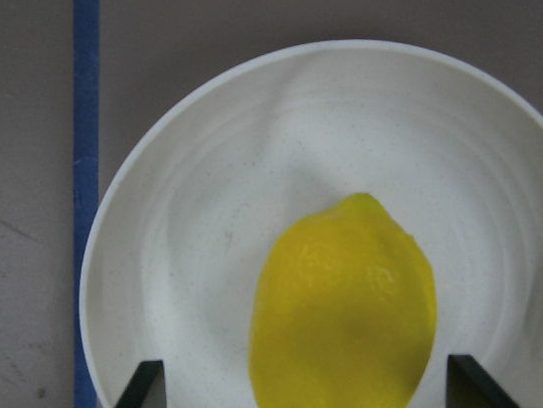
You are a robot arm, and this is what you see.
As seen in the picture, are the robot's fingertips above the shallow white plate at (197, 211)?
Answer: No
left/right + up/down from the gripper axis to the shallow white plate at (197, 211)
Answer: Left: 4.0 cm, then up: 5.0 cm
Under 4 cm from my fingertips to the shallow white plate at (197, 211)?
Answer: No
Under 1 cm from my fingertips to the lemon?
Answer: No
